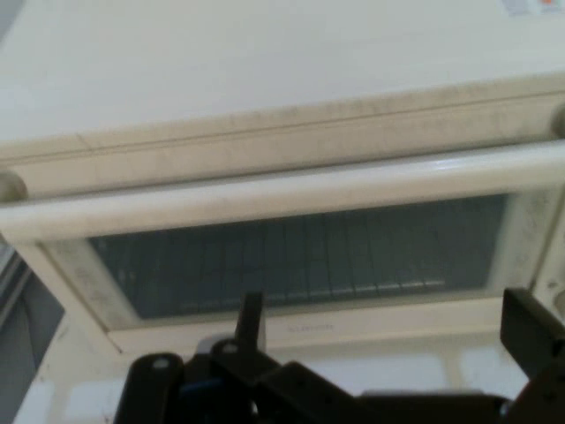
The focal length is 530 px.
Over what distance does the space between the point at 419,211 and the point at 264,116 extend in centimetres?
16.8

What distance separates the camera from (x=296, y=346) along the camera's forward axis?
55.2 cm

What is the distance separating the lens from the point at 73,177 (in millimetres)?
368

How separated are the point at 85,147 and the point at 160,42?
108 millimetres

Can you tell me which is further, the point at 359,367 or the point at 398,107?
the point at 359,367

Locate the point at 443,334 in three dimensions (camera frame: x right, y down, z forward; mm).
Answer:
(162, 124, 542)

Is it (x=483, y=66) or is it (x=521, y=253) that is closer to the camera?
(x=483, y=66)

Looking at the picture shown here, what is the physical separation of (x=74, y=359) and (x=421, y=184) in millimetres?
484

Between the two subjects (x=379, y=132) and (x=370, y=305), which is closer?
(x=379, y=132)

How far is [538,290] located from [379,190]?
0.261 metres

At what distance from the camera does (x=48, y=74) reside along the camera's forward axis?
0.398 m

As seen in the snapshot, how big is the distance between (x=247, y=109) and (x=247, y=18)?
0.372 feet

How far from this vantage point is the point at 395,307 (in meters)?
0.517

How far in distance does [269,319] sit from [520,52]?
0.325 metres

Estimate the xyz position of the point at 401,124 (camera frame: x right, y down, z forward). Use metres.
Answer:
(0.075, -0.055, 0.341)

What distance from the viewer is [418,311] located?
51.9 cm

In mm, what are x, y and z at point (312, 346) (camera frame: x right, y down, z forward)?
(31, 141, 558)

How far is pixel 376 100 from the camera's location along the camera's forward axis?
328mm

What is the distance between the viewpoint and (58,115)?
1.182 feet

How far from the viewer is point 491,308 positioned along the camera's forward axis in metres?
0.514

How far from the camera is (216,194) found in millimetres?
333
